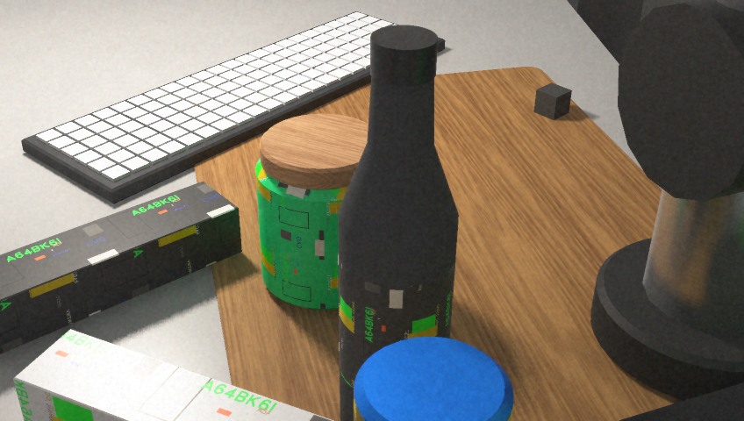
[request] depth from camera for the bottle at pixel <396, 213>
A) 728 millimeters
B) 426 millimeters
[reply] B
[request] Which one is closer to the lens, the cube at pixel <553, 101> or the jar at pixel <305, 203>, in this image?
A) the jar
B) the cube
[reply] A
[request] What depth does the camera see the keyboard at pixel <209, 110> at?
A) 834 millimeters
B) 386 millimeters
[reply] A
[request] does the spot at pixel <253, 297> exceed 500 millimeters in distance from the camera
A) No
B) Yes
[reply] B
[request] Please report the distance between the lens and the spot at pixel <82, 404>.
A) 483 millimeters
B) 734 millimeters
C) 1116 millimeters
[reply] A
